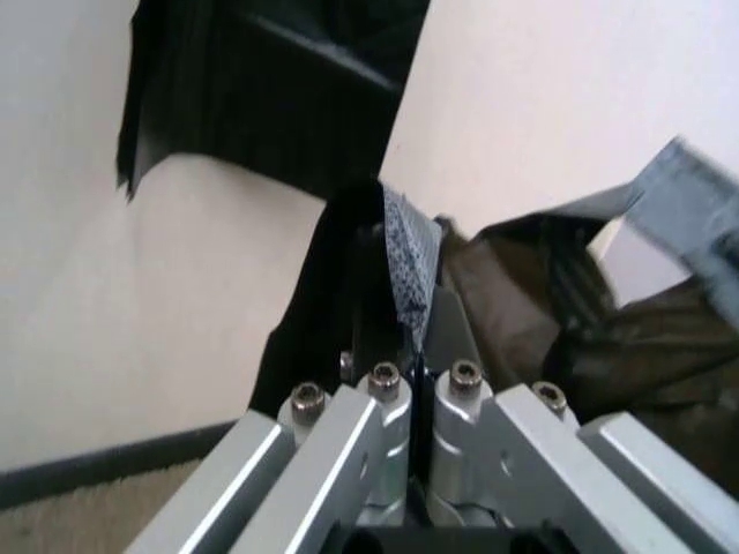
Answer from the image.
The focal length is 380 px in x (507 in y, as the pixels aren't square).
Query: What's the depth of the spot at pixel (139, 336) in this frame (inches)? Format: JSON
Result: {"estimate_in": 17.9}
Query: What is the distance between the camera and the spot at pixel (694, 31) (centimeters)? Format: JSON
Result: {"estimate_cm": 70.3}
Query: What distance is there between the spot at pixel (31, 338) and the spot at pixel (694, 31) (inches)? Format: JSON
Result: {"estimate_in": 43.1}
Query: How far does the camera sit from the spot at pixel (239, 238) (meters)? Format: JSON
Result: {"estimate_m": 0.456}
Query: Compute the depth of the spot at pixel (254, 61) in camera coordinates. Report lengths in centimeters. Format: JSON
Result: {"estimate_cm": 31.7}
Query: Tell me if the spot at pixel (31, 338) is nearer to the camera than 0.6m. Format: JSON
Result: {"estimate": true}
